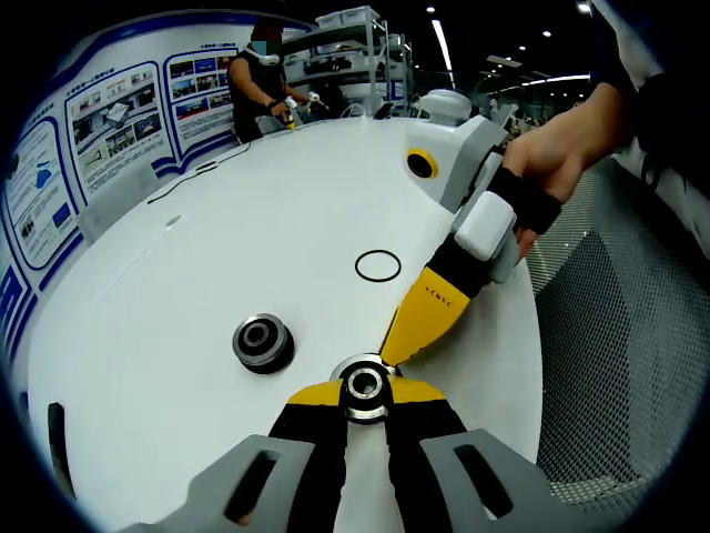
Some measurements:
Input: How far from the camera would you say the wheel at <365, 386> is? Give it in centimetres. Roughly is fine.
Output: 13 centimetres
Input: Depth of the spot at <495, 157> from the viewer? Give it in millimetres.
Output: 112 millimetres
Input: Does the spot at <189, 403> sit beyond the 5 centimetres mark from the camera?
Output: Yes
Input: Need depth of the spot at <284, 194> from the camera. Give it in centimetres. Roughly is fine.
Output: 38 centimetres
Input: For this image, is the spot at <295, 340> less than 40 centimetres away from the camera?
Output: Yes
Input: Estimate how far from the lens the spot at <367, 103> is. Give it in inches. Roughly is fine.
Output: 78 inches
